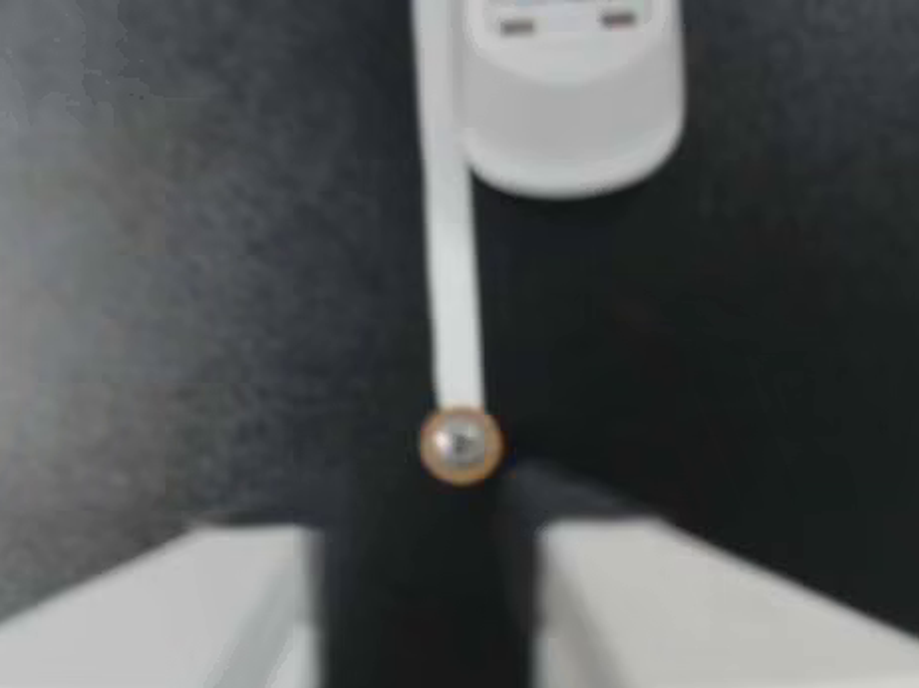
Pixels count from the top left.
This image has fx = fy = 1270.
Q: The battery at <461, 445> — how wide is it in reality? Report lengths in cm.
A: 1.5 cm
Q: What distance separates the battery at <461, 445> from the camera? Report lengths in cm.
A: 23.1 cm
